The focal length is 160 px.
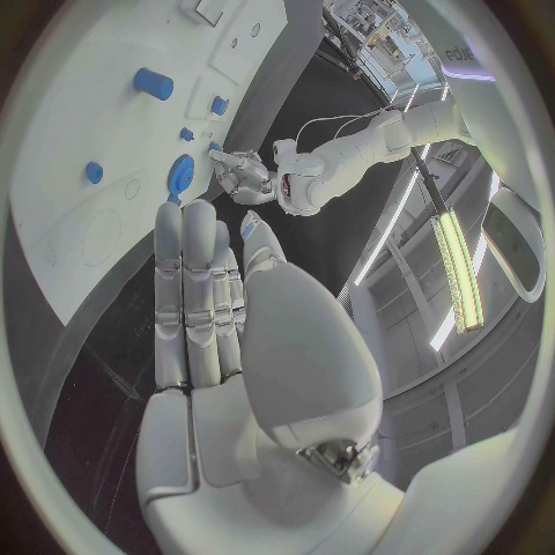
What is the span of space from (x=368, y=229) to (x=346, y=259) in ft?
0.974

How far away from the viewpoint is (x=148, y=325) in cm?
57.0

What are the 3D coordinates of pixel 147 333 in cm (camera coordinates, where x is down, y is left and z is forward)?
(20.5, 56.6, 55.4)

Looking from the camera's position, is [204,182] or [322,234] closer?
[204,182]

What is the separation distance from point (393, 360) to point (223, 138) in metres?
2.957

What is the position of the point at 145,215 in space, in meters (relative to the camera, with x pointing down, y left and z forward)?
(-0.078, 0.201, 0.190)

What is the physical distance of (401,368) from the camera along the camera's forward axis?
1.767 metres

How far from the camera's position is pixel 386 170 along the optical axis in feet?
3.430

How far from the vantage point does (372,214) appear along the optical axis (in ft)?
3.782

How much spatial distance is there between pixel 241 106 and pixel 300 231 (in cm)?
96.6

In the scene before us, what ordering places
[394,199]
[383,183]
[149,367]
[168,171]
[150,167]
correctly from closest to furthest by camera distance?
[150,167] < [168,171] < [149,367] < [383,183] < [394,199]

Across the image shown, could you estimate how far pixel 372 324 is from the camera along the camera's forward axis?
2.078 m

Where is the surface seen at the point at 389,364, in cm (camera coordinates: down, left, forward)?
(111.0, -184.5, 190.2)

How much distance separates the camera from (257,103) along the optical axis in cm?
32.9

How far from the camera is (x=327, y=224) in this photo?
117.5 cm

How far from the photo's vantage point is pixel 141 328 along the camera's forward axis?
536 mm

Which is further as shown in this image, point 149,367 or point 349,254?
point 349,254

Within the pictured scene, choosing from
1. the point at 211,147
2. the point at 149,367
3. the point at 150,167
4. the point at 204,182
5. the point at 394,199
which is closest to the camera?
the point at 150,167

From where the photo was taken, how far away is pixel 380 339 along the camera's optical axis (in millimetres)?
2065

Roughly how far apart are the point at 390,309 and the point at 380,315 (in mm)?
190

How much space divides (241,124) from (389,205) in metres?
3.830

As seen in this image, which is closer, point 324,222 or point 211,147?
point 211,147

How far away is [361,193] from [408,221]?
101.33 inches
